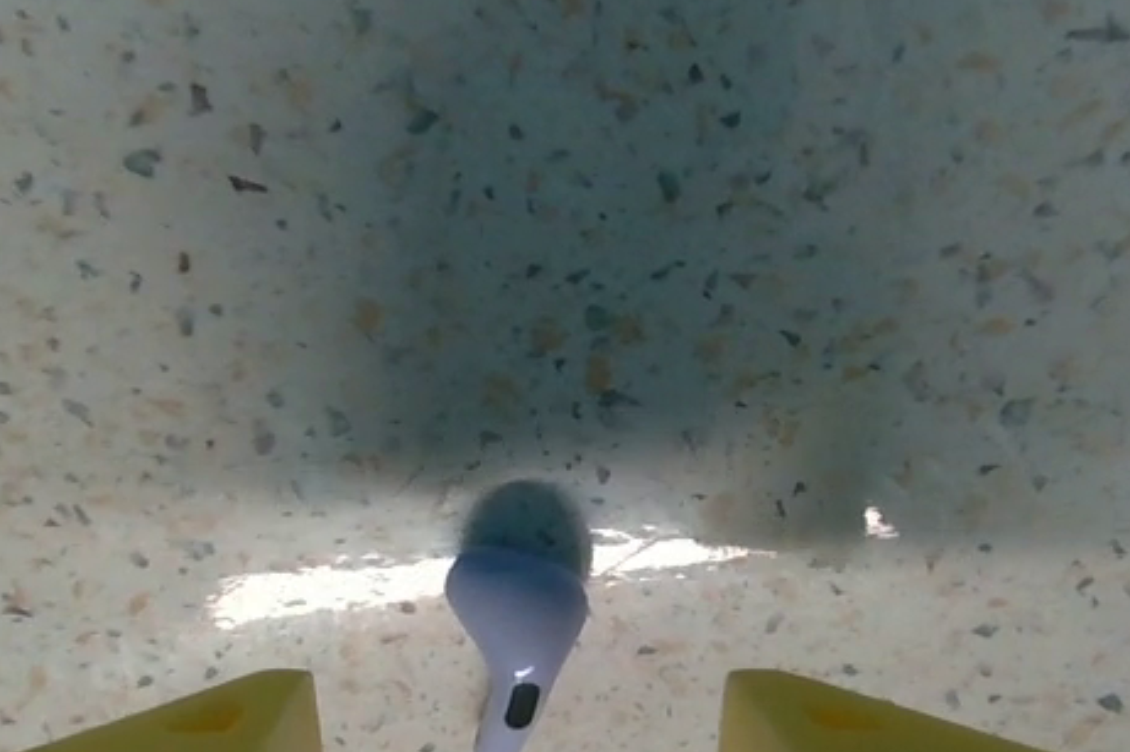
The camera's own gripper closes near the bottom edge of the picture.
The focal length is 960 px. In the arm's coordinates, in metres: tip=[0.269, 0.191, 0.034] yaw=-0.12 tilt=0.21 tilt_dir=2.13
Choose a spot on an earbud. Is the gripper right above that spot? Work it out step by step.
Earbud: pixel (520, 603)
Going straight down, the gripper lands at: (537, 630)
Gap right in the picture ~ -0.002 m
Gap up in the picture ~ 0.002 m
Picture right, in the arm's axes = (cos(yaw), sin(yaw)) = (cos(-0.12), sin(-0.12)) = (0.993, -0.120)
Picture up, in the arm's axes = (-sin(yaw), cos(yaw)) = (0.120, 0.993)
Move = gap right * picture right + gap up * picture up = -0.002 * (0.993, -0.120) + 0.002 * (0.120, 0.993) = (-0.002, 0.002) m
Goal = tip + move = (0.269, 0.191) + (-0.002, 0.002) = (0.267, 0.193) m
Distance to move = sqrt((-0.002)**2 + 0.002**2) = 0.003 m
Lined up (within 0.02 m)? 0.003 < 0.02, so yes
